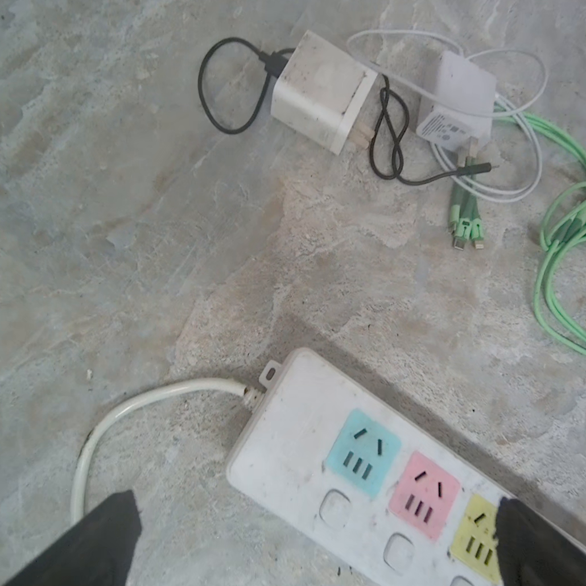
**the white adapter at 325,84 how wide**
5.5 centimetres

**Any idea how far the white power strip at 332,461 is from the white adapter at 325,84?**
22.2 centimetres

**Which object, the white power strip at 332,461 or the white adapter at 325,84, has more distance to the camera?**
the white adapter

